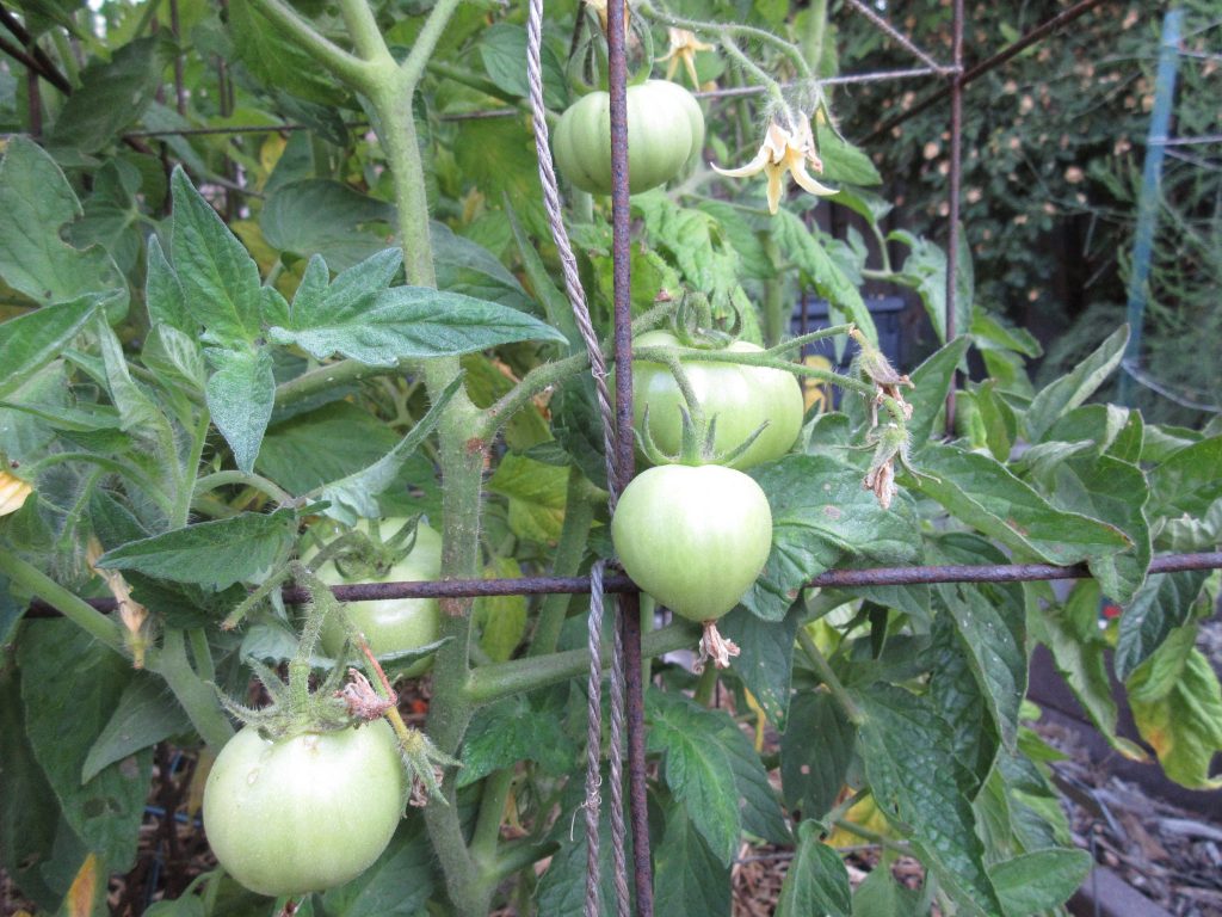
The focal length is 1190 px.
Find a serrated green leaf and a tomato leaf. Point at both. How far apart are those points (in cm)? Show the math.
Serrated green leaf: pixel (409, 327), depth ~ 31.3 cm
Tomato leaf: pixel (79, 730), depth ~ 39.8 cm
Difference in the image plane ~ 17.6 cm
Depth difference = 39.8 - 31.3 = 8.5 cm
Distance = sqrt(difference in the image plane**2 + depth difference**2) = sqrt(17.6**2 + 8.5**2) = 19.5 cm
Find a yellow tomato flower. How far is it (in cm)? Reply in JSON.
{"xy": [783, 161], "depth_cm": 39.2}
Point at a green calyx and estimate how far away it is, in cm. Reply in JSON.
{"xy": [693, 443], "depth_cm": 32.4}
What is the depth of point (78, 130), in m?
0.502
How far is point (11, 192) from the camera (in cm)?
37.1
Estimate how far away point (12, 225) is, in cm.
37.3
